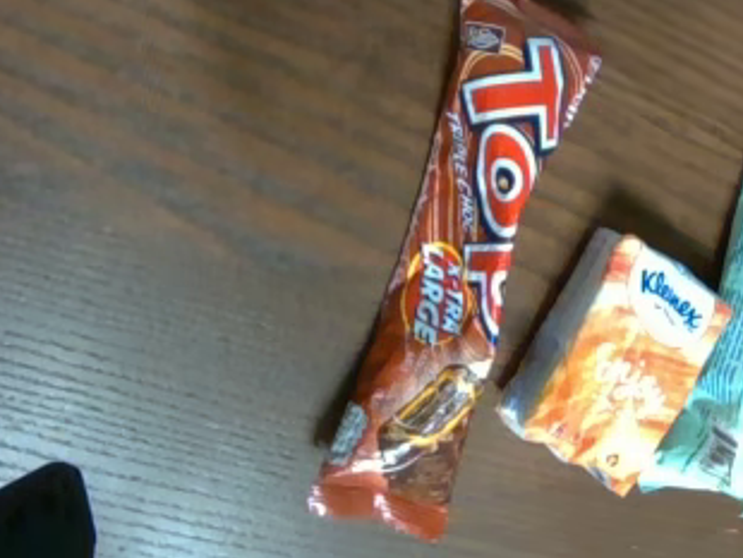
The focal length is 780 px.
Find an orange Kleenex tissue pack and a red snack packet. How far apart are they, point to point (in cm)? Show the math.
Orange Kleenex tissue pack: pixel (626, 336), depth ≈ 24.6 cm
Red snack packet: pixel (526, 70), depth ≈ 22.6 cm
Offset in the image plane ≈ 8.7 cm
Depth offset = 24.6 - 22.6 = 2.0 cm
Total distance = sqrt(offset in the image plane^2 + depth offset^2) = sqrt(8.7^2 + 2.0^2) = 8.9 cm
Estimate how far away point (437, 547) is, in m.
0.275
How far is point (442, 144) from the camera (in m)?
0.248
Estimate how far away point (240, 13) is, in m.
0.231
